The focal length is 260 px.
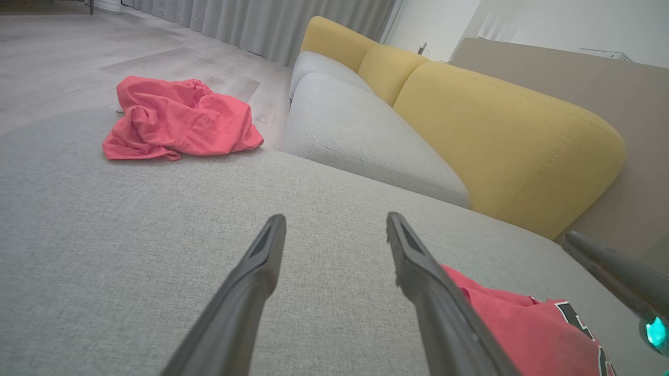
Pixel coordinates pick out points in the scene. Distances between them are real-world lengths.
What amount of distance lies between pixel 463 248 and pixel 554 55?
119.1 cm

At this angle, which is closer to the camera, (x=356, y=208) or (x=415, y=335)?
(x=415, y=335)

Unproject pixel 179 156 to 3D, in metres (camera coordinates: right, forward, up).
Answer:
(-0.183, 0.298, 0.050)

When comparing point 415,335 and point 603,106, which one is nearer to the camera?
point 415,335

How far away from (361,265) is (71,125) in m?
0.381

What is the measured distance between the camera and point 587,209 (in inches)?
30.67

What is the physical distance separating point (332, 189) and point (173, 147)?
20.5 centimetres

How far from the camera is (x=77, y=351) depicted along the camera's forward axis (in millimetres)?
132

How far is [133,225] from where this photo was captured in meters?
0.204

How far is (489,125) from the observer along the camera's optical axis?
33.71 inches

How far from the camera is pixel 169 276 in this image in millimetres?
183

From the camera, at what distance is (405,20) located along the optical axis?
104.51 inches

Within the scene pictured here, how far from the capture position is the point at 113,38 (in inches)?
67.36

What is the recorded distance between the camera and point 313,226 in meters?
0.284

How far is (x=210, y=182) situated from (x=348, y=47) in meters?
2.737

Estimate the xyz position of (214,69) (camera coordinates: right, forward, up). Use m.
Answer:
(-0.953, 1.993, 1.031)

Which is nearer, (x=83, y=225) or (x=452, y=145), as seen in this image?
(x=83, y=225)

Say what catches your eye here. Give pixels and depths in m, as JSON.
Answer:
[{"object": "crumpled garment", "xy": [178, 125], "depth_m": 0.303}, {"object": "folded garment", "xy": [523, 323], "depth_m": 0.211}]
